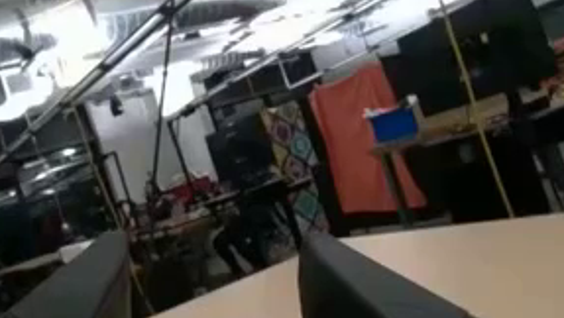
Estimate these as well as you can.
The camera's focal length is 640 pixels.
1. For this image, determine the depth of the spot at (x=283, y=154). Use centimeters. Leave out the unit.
441.6
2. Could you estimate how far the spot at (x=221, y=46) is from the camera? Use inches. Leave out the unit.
211.5
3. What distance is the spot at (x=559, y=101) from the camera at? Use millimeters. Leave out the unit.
2753
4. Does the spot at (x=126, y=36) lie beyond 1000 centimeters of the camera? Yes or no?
no
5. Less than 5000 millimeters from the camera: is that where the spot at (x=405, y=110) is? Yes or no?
yes
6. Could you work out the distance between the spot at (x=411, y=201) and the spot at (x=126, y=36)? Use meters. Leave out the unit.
3.027
